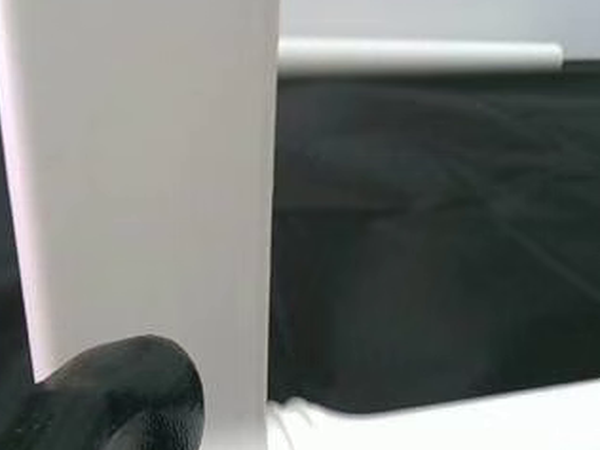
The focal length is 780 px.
Q1. When you look at this photo, can you tell me which of the two, the surface at [25, 422] or the surface at [299, 243], is positioned farther away from the camera that took it?
A1. surface at [299, 243]

Q2. depth from camera for the surface at [418, 187]
In m, please. Number only.
A2. 0.379

Q3. the surface at [534, 228] or the surface at [80, 105] nearer to camera
A3. surface at [80, 105]

Q4. What distance is the surface at [498, 405] from the camera at? In m, please. Number only.
A4. 0.157

Q5. Checking: how far is the surface at [534, 228] from the surface at [80, 105]? In m, please. Number only.
A5. 0.267

Q6. What is the depth value of the surface at [264, 158]? In m, please. Number only.
A6. 0.109

